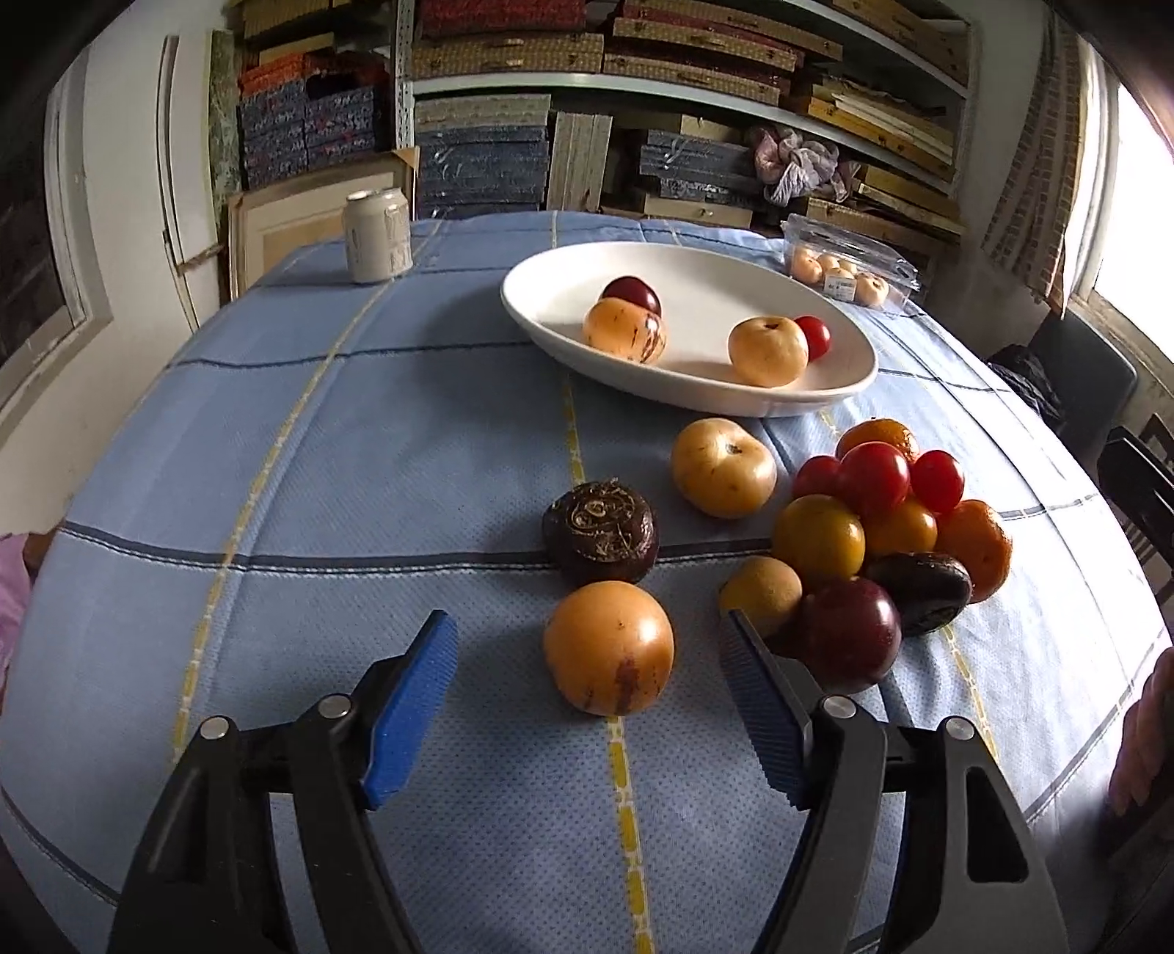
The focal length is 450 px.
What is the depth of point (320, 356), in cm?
26.0
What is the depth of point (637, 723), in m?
0.127
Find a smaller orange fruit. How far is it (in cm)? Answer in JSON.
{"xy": [972, 534], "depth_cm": 14.1}
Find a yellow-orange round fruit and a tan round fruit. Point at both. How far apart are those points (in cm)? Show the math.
Yellow-orange round fruit: pixel (609, 637), depth ≈ 11.7 cm
Tan round fruit: pixel (723, 472), depth ≈ 16.8 cm
Offset in the image plane ≈ 6.6 cm
Depth offset = 16.8 - 11.7 = 5.1 cm
Straight-line distance = √(offset in the image plane² + depth offset²) = √(6.6² + 5.1²) = 8.3 cm
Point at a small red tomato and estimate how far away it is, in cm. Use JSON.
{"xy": [935, 478], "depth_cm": 15.1}
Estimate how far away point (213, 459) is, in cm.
18.4
